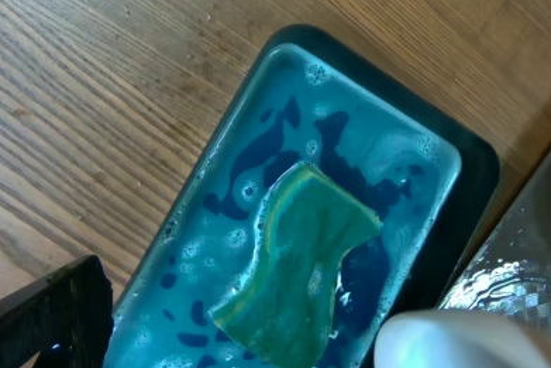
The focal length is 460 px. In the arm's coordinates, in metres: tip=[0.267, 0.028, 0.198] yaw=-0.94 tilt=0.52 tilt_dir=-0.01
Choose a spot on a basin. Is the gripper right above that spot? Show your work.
Basin: at (226, 168)
Going straight down, the gripper lands at: (232, 155)
Error right in the image ≈ -0.004 m
Error up in the image ≈ -0.008 m
Image right, in the arm's axes = (cos(yaw), sin(yaw)) = (cos(-0.94), sin(-0.94)) = (0.590, -0.808)
Image up, in the arm's axes = (-sin(yaw), cos(yaw)) = (0.808, 0.590)
Move = error right × image right + error up × image up = -0.004 × (0.590, -0.808) + (-0.008) × (0.808, 0.590) = (-0.009, -0.001) m
Target = tip + move = (0.267, 0.028) + (-0.009, -0.001) = (0.258, 0.027) m
Length of the move = √((-0.009)² + (-0.001)²) = 0.009 m
Lined up (within 0.02 m)? 0.009 < 0.02, so yes
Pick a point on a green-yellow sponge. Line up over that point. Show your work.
Green-yellow sponge: at (296, 265)
Going straight down, the gripper lands at: (232, 155)
Error right in the image ≈ 0.036 m
Error up in the image ≈ -0.067 m
Image right, in the arm's axes = (cos(yaw), sin(yaw)) = (cos(-0.94), sin(-0.94)) = (0.590, -0.808)
Image up, in the arm's axes = (-sin(yaw), cos(yaw)) = (0.808, 0.590)
Move = error right × image right + error up × image up = 0.036 × (0.590, -0.808) + (-0.067) × (0.808, 0.590) = (-0.033, -0.069) m
Target = tip + move = (0.267, 0.028) + (-0.033, -0.069) = (0.234, -0.041) m
Length of the move = √((-0.033)² + (-0.069)²) = 0.076 m
Lined up already (within 0.02 m)? 0.076 ≥ 0.02, so no
